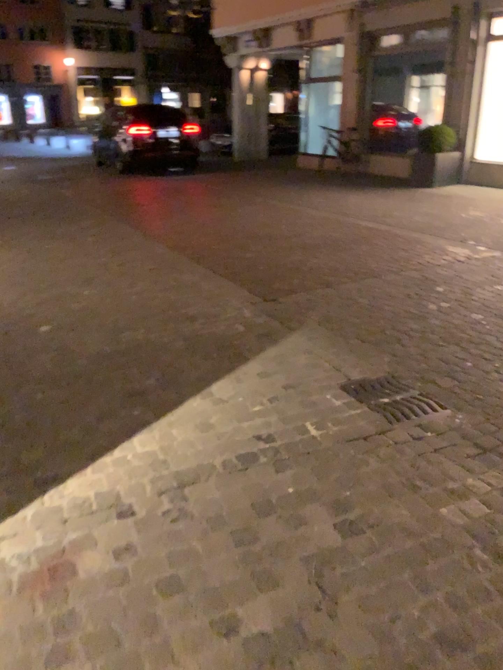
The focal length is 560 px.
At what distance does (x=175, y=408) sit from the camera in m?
2.78

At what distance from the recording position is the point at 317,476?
223 centimetres

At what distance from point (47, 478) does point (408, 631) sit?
56.2 inches

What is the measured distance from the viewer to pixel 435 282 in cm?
461

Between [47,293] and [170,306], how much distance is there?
112cm

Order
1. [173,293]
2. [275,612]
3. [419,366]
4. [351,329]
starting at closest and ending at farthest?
[275,612] < [419,366] < [351,329] < [173,293]

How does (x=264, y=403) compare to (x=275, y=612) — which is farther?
(x=264, y=403)

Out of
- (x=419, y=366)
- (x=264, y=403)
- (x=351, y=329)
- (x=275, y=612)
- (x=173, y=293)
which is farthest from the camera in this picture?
(x=173, y=293)

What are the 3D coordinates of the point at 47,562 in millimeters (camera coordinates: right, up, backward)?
(-649, -751, -1791)

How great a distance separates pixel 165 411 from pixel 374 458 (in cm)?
103

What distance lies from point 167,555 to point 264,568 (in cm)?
32

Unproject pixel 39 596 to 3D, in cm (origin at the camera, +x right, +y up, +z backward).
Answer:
(-63, -80, -166)

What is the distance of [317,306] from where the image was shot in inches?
166

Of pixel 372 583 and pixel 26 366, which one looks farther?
pixel 26 366

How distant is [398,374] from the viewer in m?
3.14

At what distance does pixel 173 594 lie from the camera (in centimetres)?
167

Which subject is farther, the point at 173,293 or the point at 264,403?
the point at 173,293

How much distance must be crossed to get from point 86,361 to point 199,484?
1.44 meters

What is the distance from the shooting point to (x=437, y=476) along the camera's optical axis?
7.31 ft

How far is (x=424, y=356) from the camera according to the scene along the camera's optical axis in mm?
3340

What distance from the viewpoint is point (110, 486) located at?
216 centimetres

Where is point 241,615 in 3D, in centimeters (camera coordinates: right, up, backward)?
(-3, -82, -160)

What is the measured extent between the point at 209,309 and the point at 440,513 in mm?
2567
